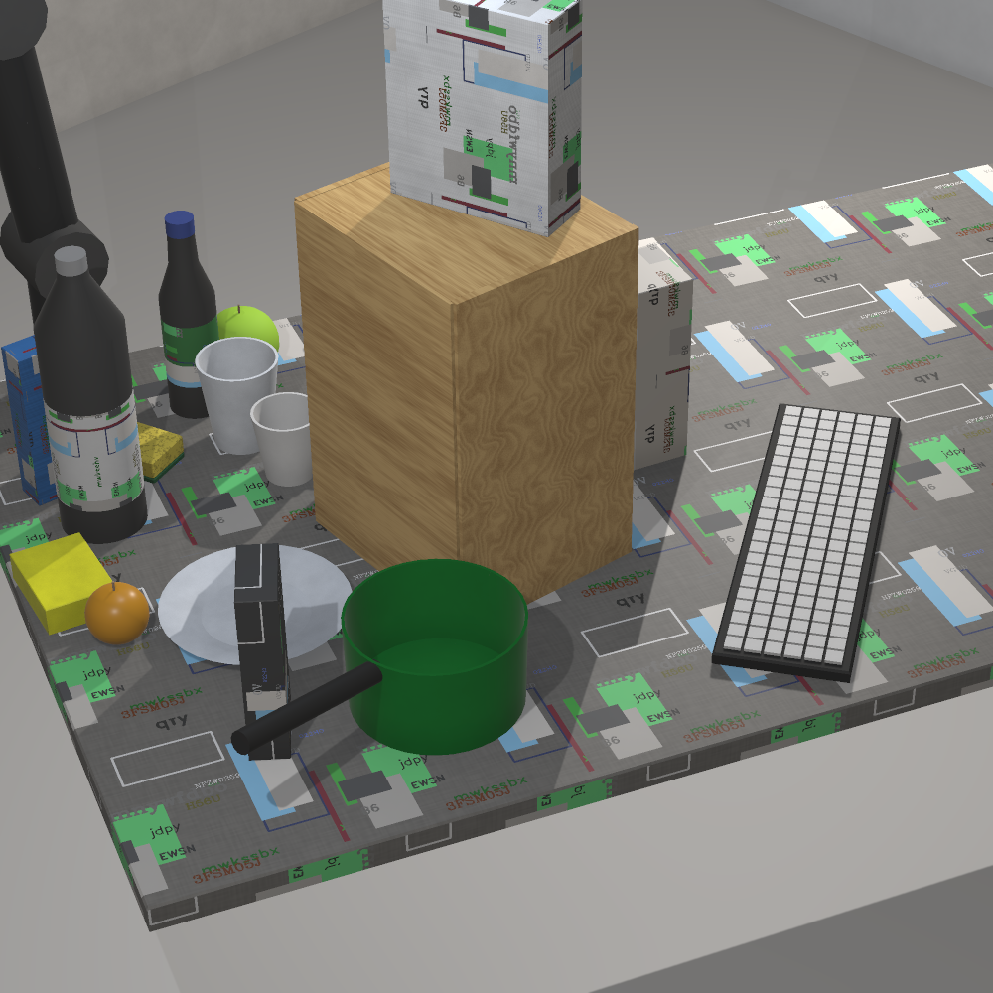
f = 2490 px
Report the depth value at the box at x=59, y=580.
2.41 m.
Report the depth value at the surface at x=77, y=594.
2.39 m.
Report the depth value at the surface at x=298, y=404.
2.59 m.
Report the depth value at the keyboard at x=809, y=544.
2.46 m.
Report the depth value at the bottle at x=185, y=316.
2.61 m.
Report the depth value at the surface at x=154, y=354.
2.79 m.
